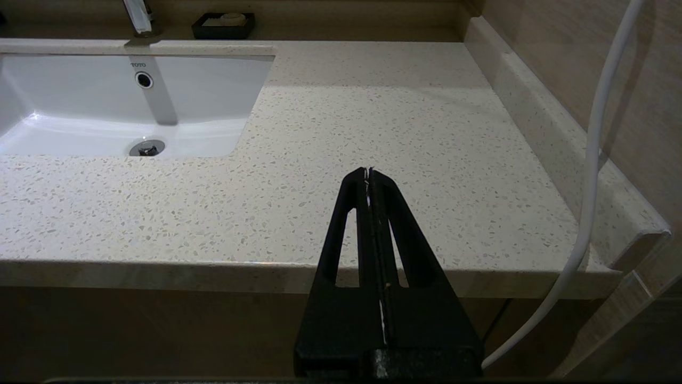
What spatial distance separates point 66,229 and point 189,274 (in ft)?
0.35

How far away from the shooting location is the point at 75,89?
23.66 inches

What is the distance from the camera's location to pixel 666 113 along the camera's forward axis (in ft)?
0.71

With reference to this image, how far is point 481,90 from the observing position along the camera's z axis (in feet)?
1.42

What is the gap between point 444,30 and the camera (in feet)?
1.97

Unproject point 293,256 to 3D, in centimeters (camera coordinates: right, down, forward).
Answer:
(-3.5, 4.5, 24.4)

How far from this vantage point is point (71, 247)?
252 millimetres

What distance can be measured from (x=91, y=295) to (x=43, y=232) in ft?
0.22

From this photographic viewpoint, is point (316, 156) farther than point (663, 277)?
Yes

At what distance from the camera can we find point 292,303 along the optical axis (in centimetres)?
28.5

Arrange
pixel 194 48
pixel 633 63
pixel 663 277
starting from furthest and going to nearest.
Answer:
1. pixel 194 48
2. pixel 633 63
3. pixel 663 277

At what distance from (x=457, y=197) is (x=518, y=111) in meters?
0.15

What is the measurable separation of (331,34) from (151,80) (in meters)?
0.32

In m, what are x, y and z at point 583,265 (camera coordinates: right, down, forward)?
(0.171, 0.051, 0.242)

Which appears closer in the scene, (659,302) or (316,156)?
(659,302)

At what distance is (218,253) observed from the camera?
247 mm

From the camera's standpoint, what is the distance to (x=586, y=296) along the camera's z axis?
0.26 m

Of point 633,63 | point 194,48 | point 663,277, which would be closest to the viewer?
point 663,277

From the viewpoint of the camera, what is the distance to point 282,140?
353mm

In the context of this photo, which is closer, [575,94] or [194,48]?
[575,94]

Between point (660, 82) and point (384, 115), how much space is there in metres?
0.23

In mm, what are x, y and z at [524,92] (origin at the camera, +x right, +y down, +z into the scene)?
(191, -107, 358)

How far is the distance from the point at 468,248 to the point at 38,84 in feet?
2.46
